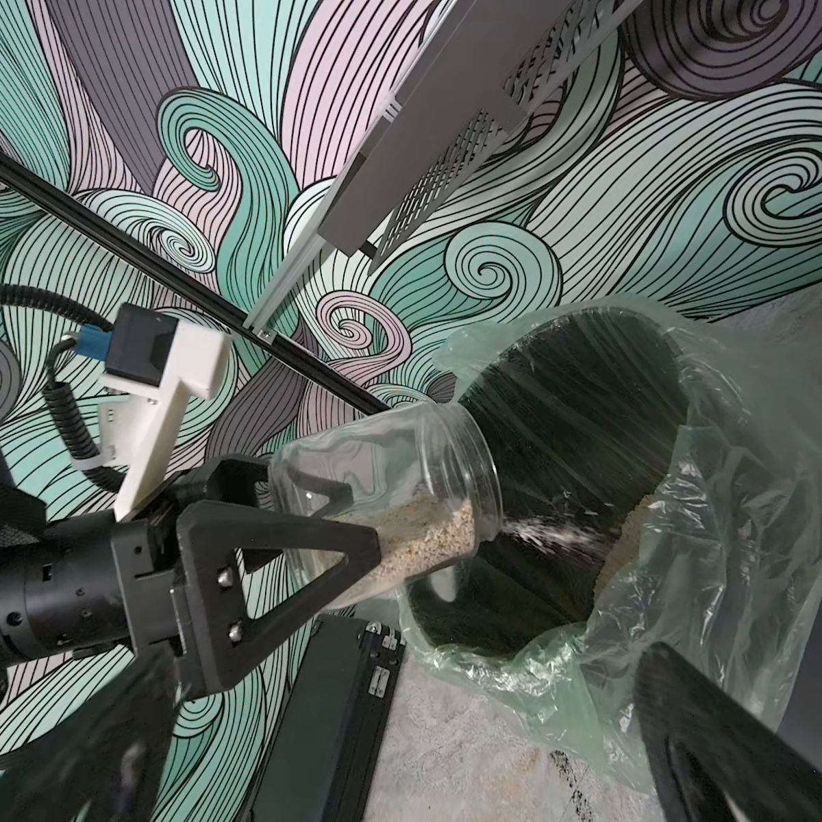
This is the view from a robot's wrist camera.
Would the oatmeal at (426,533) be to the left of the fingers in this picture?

Nope.

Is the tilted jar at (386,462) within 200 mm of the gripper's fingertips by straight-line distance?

Yep.

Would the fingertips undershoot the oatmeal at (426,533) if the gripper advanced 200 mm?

Nope.

